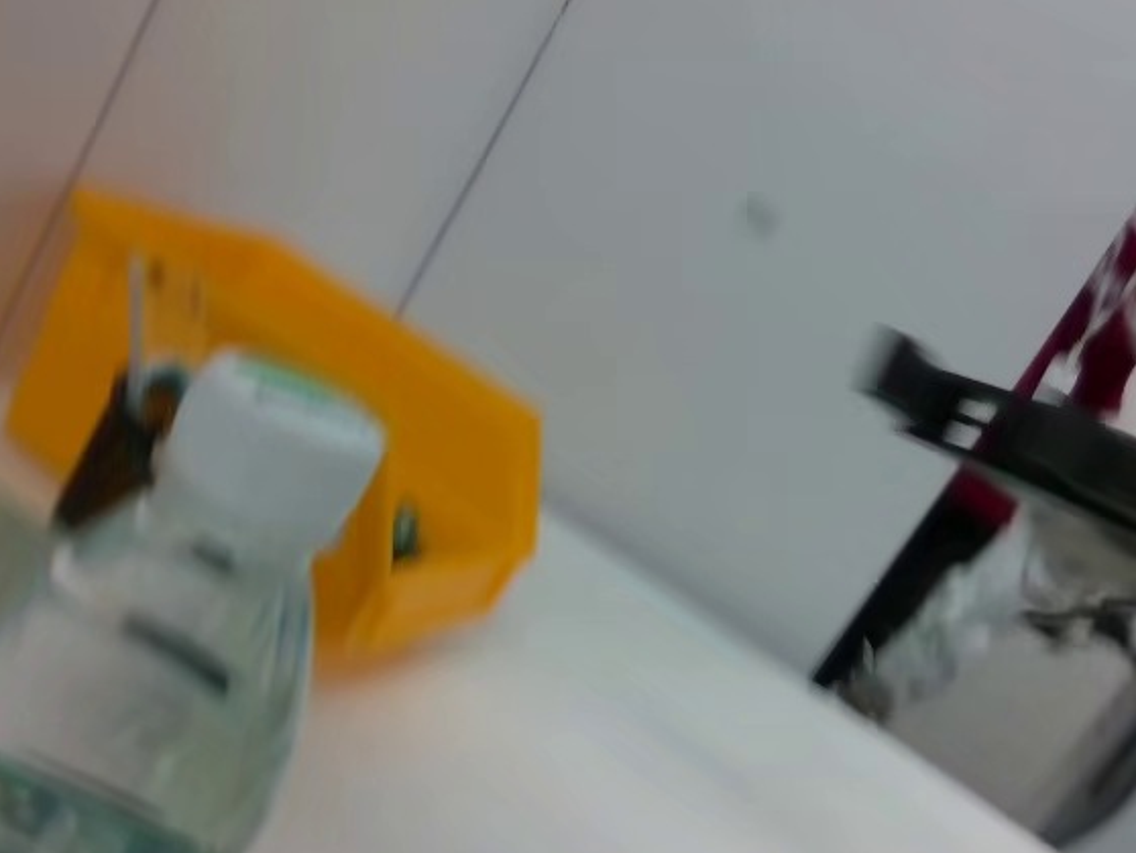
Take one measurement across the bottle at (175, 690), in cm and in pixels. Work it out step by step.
Actual span: about 5.0 cm
Edge pixels: (13, 607), (290, 749)
Span in the image = sqrt((290 - 13)^2 + (749 - 607)^2) = 311 px
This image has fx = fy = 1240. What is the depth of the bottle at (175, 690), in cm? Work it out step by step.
Depth = focal length * actual span / span in the image = 1240 * 5.0 / 311 = 19.9 cm
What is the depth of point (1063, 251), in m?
0.812
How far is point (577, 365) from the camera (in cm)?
92.7
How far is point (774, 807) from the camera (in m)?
0.623
